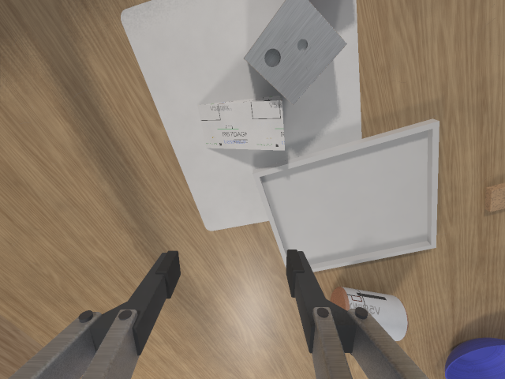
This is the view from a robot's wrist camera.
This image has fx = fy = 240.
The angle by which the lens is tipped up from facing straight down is 28°.
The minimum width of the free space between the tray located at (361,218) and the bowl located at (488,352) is 10.6 inches.
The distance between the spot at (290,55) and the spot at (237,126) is 4.0 inches.
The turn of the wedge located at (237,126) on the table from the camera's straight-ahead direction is 79°.
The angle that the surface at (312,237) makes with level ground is 0°.
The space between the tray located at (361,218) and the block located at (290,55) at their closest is 3.2 inches.
